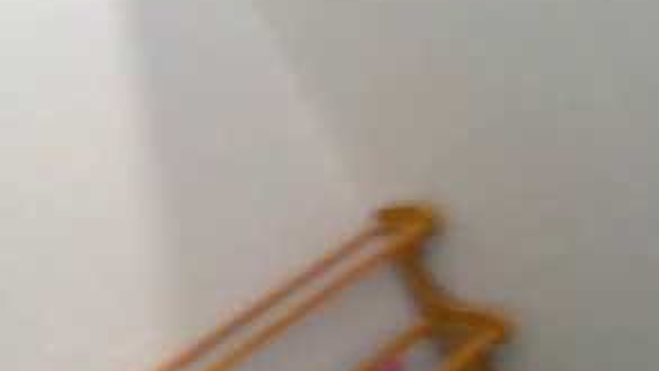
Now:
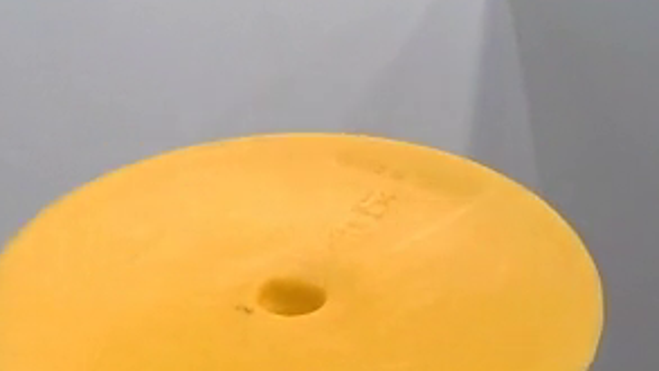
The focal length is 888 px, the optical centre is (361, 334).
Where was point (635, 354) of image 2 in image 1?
[357, 66]
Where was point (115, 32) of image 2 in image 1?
out of view
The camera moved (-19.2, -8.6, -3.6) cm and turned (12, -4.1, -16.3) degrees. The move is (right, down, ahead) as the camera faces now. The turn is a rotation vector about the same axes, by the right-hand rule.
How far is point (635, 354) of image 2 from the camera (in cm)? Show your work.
Match in image 1: (357, 66)
Lens distortion: small
Corrected for the turn = (357, 66) rotated by (-12, 4.1, 16.3) degrees = (466, 274)
Shift in x = 466 - 635 = -169 px
Pixels from centre = 466 - 361 = 105 px
Depth = (focal length * move right - pixels from centre * move ahead) / shift = (888 * (-19.2) - 105 * (-3.6)) / (-169) = (-17049.6 - (-378)) / (-169) = -16671.6 / (-169) = 98.6 cm
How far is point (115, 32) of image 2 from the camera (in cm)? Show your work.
Match in image 1: out of view, so can't triangulate
Depth by eye ≈ 81.2 cm
